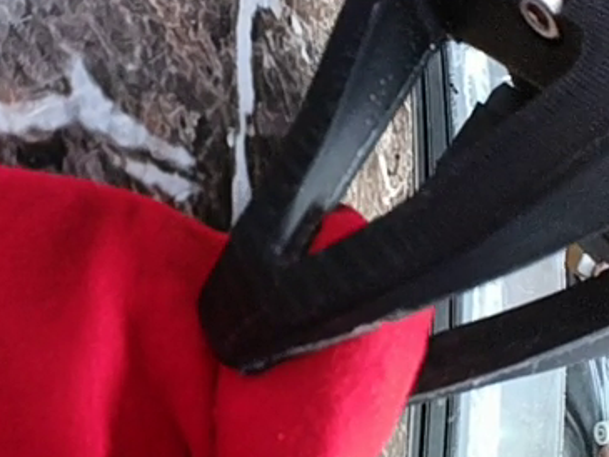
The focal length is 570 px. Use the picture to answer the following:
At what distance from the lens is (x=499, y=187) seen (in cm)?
5.9

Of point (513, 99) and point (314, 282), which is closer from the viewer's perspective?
point (314, 282)

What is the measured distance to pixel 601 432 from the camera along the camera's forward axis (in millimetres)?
843

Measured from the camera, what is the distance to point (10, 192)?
0.064 meters

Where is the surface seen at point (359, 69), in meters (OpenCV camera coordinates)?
(0.008, -0.022, 0.077)

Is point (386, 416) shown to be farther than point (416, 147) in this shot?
No

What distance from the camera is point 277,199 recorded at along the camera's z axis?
77 millimetres

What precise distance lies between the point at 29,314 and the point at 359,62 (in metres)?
0.055

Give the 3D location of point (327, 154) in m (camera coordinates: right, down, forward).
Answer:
(0.003, -0.010, 0.078)

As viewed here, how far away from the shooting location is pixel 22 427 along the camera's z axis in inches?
2.39

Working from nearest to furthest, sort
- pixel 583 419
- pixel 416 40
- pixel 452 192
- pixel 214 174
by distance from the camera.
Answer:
pixel 452 192 → pixel 416 40 → pixel 214 174 → pixel 583 419

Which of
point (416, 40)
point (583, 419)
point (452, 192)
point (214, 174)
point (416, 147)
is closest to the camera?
point (452, 192)

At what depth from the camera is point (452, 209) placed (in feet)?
0.204

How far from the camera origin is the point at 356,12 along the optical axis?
0.253 feet

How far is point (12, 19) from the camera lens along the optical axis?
0.068 metres

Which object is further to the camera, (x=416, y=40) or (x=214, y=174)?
(x=214, y=174)

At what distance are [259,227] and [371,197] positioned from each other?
0.091 metres

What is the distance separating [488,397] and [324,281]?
0.219m

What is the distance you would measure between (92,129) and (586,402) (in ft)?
3.117

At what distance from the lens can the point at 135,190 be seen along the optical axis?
0.284 feet

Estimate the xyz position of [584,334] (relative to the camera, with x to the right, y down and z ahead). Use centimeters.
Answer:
(4.4, 1.7, 8.2)

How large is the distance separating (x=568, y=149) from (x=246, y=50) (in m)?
0.079

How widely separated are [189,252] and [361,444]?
39mm
